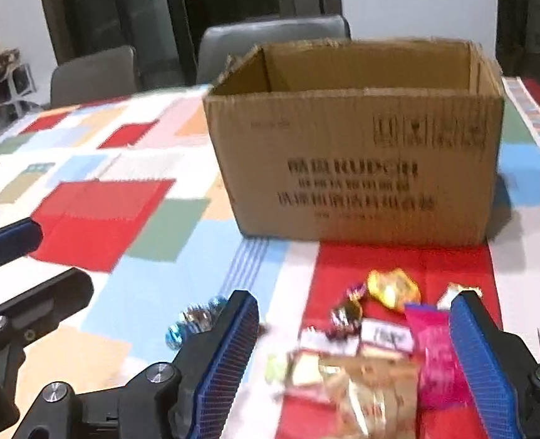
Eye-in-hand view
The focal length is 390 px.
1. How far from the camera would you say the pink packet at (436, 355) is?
22 cm
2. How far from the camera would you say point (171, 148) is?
59 cm
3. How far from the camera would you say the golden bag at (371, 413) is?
19 cm
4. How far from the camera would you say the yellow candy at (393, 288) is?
28 cm
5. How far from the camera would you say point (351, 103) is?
25 cm
